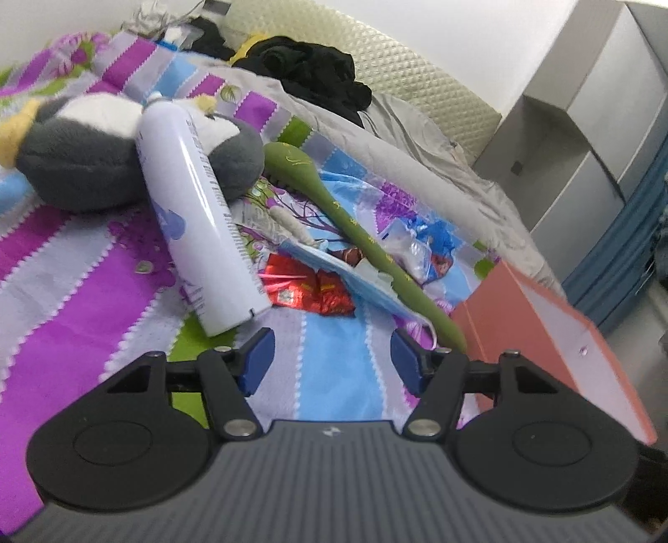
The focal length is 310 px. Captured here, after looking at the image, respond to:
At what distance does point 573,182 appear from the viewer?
5.152 feet

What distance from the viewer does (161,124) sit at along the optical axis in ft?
0.756

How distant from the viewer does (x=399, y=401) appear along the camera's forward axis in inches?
11.08

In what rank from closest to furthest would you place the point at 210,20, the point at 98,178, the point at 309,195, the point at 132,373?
the point at 132,373 → the point at 98,178 → the point at 309,195 → the point at 210,20

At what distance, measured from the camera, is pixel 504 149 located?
1944 mm

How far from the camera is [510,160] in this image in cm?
199.0

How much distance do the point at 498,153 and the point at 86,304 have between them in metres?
2.410

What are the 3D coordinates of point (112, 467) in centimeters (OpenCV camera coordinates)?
(-4.1, 3.8, 3.7)

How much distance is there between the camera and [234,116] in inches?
20.68

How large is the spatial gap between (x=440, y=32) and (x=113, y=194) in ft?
7.017

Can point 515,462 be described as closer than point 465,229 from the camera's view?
Yes

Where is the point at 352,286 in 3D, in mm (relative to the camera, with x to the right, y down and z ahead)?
(22, 29, 368)

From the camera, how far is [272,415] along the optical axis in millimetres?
213

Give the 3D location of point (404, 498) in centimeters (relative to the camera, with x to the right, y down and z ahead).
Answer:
(1.2, 3.8, 3.9)

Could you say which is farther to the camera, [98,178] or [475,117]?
[475,117]

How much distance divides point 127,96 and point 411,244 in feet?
2.092

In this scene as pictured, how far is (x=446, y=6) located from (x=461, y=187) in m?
1.516

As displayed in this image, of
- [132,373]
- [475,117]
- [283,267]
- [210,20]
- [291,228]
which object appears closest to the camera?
[132,373]

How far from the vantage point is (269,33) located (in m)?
1.490

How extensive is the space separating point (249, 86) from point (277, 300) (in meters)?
0.501

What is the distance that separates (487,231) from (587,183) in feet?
5.467

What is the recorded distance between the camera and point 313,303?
0.327 meters

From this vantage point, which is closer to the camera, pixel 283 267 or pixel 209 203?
pixel 209 203
